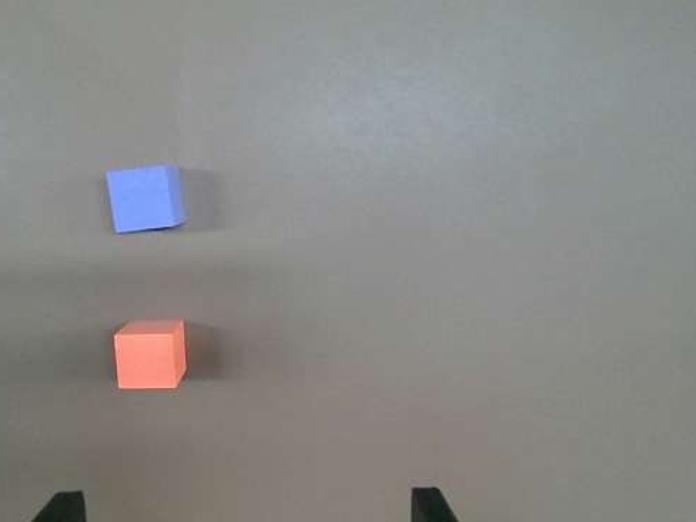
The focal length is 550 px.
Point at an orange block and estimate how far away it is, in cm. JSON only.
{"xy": [150, 358], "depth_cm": 58.0}
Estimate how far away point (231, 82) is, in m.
0.574
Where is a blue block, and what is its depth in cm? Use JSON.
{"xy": [147, 201], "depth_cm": 54.5}
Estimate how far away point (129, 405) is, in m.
0.658
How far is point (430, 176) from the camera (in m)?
0.594
